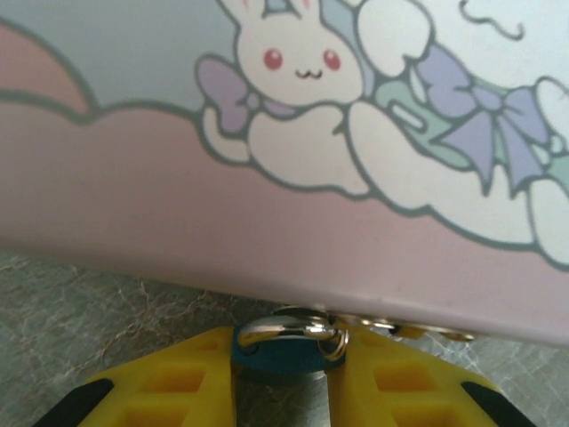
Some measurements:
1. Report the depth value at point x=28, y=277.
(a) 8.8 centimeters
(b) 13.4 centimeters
a
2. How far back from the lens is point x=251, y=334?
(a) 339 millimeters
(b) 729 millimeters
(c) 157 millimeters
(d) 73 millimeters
d
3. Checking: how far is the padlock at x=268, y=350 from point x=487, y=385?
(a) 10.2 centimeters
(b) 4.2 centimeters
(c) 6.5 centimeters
b
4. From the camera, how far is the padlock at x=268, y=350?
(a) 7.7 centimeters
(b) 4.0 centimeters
a
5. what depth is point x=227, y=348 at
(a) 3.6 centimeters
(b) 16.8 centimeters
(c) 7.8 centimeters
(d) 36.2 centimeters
c
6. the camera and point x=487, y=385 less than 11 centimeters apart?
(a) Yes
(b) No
a
